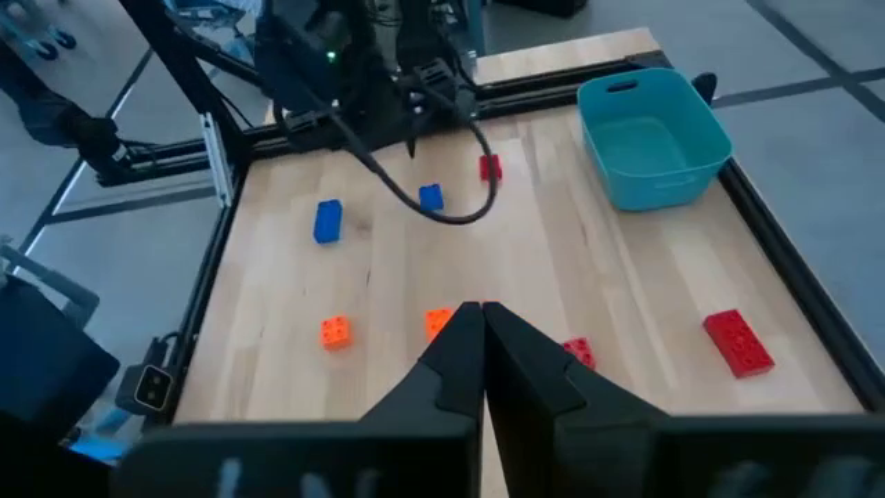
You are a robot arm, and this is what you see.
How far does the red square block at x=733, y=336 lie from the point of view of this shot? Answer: ~45.2 centimetres
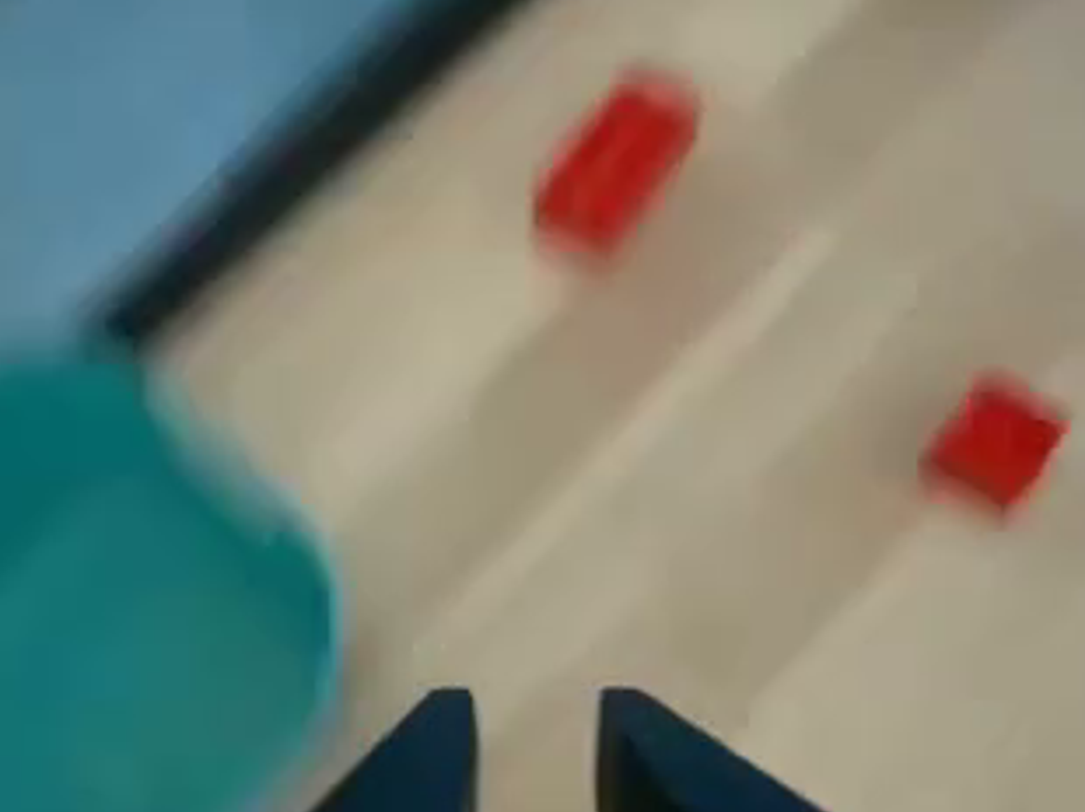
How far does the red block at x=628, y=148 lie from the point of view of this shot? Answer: ~40.6 centimetres
